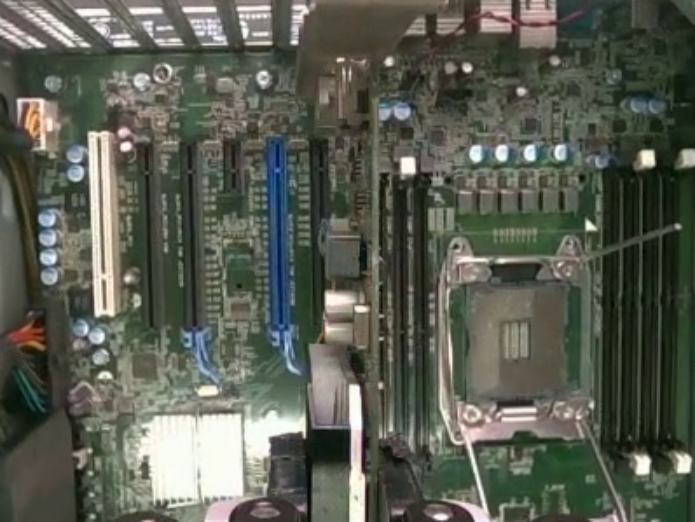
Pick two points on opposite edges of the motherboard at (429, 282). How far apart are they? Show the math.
Physical size ≈ 31.5 cm
Edges: (47, 293), (690, 275)
Size in the image = √((690 - 47)² + (293 - 275)²) = 643 px
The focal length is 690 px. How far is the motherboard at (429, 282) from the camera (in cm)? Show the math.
Depth = focal length × physical size / size in the image = 690 × 31.5 / 643 = 33.8 cm
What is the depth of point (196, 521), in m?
0.34
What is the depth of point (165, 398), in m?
0.34
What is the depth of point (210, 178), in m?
0.33
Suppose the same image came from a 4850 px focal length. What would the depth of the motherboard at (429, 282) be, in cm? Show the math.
Depth = focal length × physical size / size in the image = 4850 × 31.5 / 643 = 237.6 cm
